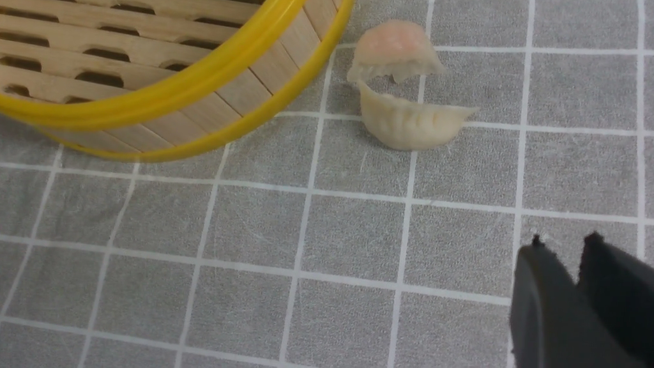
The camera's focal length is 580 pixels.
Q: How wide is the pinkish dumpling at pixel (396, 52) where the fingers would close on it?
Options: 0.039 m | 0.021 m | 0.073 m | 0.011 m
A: 0.039 m
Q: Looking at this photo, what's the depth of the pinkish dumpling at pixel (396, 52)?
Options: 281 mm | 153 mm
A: 281 mm
